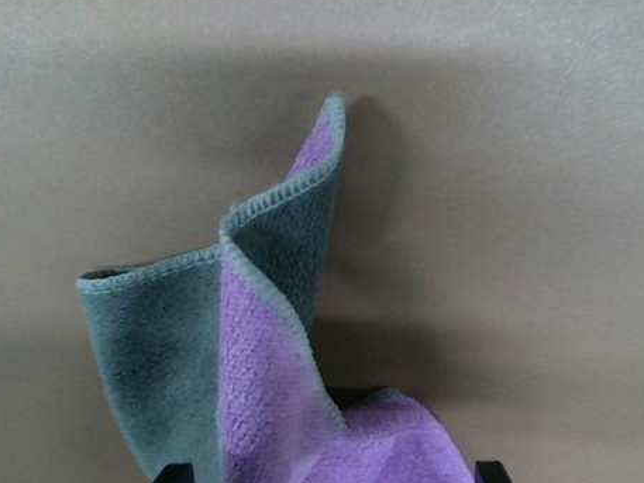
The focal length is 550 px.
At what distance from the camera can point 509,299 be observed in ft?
0.629

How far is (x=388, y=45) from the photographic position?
0.585ft

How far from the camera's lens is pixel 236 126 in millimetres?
195

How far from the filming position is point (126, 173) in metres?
0.207

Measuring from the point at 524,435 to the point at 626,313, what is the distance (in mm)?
62

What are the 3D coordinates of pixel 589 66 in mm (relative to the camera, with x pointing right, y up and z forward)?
(84, 55, 168)

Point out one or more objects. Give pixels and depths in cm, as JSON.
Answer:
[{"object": "towel", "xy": [271, 359], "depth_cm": 14.1}]

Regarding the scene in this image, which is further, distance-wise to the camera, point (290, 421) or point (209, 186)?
point (209, 186)

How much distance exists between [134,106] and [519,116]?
0.132m

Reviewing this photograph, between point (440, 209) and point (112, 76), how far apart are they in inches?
4.83

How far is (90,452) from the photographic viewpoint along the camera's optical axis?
246 millimetres

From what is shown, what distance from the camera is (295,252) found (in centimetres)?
16.6

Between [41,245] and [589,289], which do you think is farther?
[41,245]

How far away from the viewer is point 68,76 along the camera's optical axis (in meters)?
0.202

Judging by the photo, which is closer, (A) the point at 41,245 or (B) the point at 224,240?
(B) the point at 224,240

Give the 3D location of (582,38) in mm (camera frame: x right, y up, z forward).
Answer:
(81, 63, 166)

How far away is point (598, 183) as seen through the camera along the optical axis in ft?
0.577

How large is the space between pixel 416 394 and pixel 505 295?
0.054 metres
